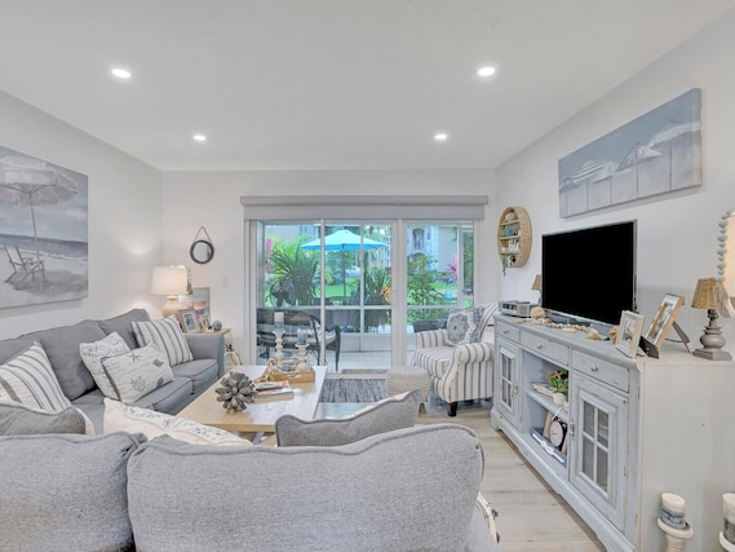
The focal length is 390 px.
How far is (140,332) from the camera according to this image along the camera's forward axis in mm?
3174

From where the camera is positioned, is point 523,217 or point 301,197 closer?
point 523,217

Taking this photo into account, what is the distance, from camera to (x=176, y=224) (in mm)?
4490

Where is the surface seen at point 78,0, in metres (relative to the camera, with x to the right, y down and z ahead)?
(-1.21, -1.15, 1.61)

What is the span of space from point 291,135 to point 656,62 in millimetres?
2476

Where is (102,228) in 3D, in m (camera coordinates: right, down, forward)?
(-2.38, -0.43, 3.45)

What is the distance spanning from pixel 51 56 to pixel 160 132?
1190 mm

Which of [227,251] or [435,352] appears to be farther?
[227,251]

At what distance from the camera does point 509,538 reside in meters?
1.99

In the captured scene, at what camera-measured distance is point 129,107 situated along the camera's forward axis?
2.71 m

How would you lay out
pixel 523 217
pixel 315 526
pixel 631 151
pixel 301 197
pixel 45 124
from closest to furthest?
pixel 315 526 < pixel 631 151 < pixel 45 124 < pixel 523 217 < pixel 301 197

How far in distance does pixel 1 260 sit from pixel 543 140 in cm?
411

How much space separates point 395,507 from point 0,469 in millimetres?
820

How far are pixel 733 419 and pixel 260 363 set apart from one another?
4.15 metres

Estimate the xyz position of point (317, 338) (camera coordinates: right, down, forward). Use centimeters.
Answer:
(-61, 74, 468)

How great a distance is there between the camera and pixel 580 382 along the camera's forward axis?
2.11 m

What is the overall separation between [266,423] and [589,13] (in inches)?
98.3

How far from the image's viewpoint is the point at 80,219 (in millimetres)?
3109

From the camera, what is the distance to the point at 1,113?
245 centimetres

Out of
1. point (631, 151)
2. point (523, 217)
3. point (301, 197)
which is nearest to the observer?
point (631, 151)

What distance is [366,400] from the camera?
12.8ft

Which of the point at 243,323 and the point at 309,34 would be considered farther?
the point at 243,323

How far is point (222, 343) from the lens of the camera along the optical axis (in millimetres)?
3759
